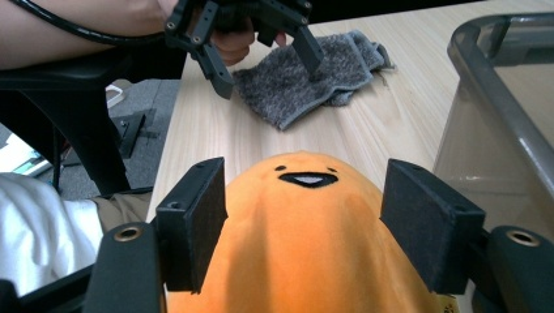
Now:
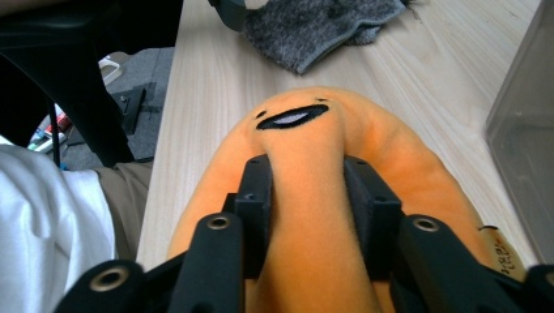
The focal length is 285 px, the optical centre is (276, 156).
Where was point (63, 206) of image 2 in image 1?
[62, 235]
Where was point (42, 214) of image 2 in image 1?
[42, 243]
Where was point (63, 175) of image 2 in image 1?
[64, 205]
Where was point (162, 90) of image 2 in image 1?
[161, 117]
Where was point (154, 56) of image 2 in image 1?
[156, 84]
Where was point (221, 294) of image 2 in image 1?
on the gripper
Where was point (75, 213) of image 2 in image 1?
[72, 242]
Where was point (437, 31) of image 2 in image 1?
[400, 99]
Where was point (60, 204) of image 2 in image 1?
[60, 233]
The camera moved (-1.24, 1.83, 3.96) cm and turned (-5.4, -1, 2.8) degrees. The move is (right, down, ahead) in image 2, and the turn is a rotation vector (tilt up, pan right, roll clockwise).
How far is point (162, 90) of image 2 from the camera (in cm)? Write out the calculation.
In image 1: (161, 117)
Lens distortion: small
With the camera's turn undone = (161, 117) rotated by (5.4, 1, -2.8) degrees = (162, 95)
Disparity in y = 95 - 90 = 5 px, too small to triangulate
Depth by eye ≈ 140.0 cm
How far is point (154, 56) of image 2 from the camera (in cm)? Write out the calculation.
In image 1: (156, 84)
Lens distortion: small
With the camera's turn undone = (156, 84) rotated by (5.4, 1, -2.8) degrees = (154, 61)
Disparity in y = 61 - 56 = 5 px, too small to triangulate
Depth by eye ≈ 160.1 cm
